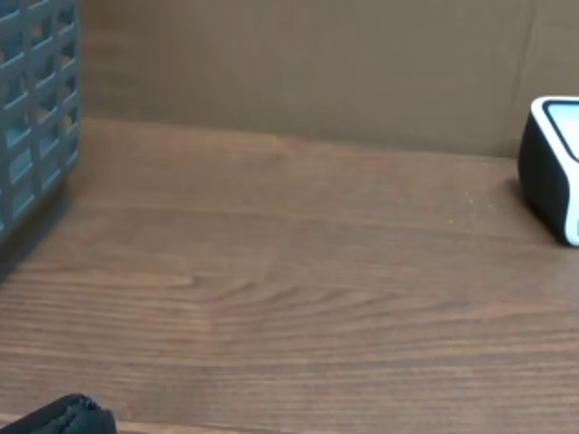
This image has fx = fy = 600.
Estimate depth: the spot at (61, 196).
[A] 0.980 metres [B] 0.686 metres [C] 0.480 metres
C
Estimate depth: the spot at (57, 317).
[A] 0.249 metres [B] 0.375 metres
B
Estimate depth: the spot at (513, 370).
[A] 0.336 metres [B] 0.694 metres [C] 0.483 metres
A
